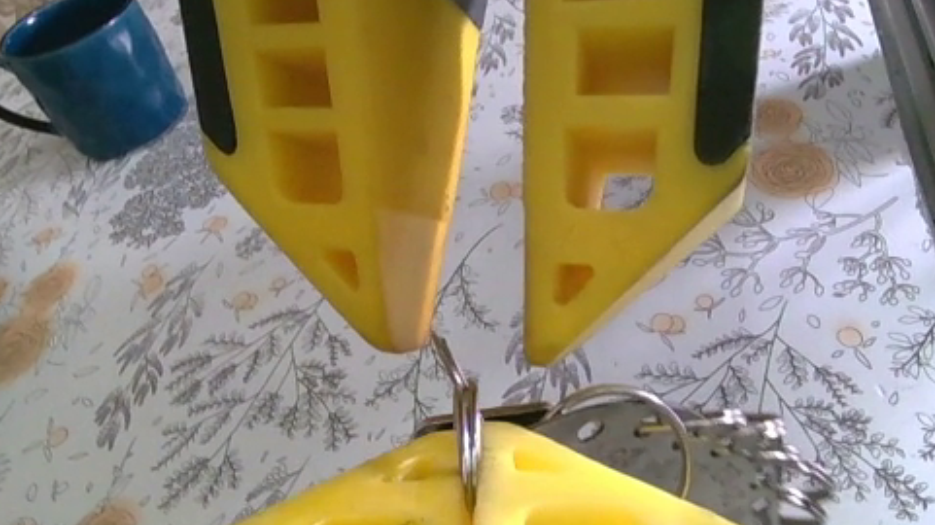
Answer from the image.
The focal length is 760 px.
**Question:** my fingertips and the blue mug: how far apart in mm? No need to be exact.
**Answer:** Something like 436 millimeters.

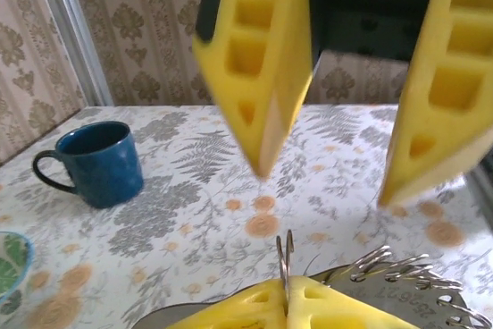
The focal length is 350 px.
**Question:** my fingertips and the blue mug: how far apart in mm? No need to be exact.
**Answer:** Something like 380 millimeters.

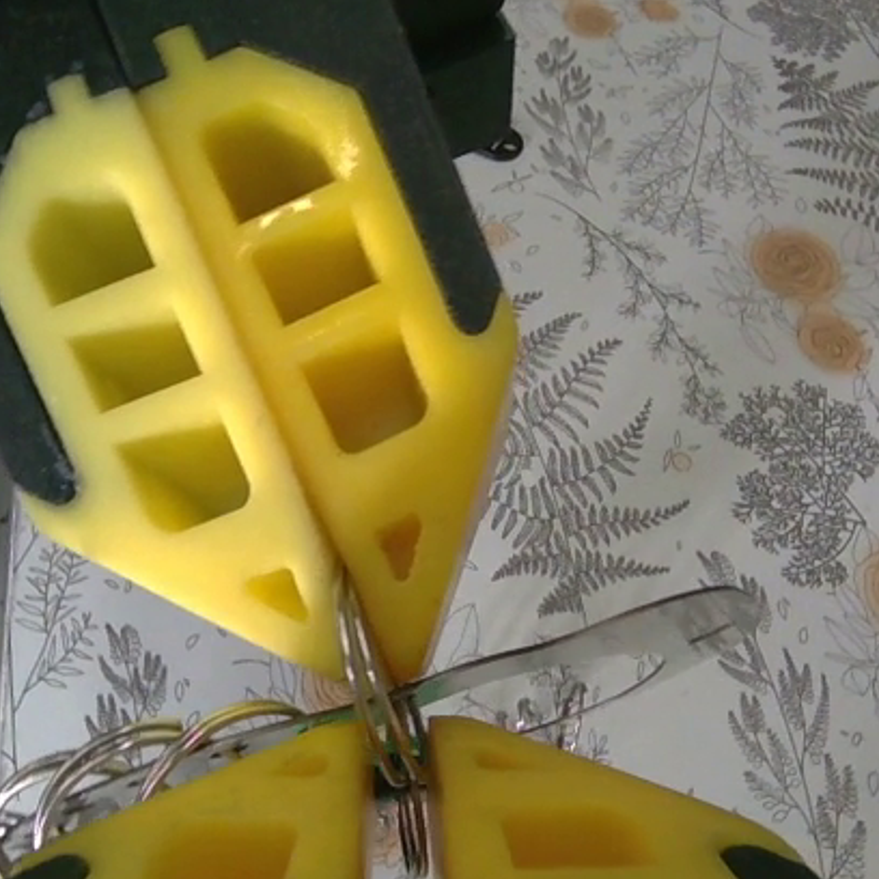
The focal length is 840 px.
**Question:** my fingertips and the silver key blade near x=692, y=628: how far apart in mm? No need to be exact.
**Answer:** Something like 209 millimeters.

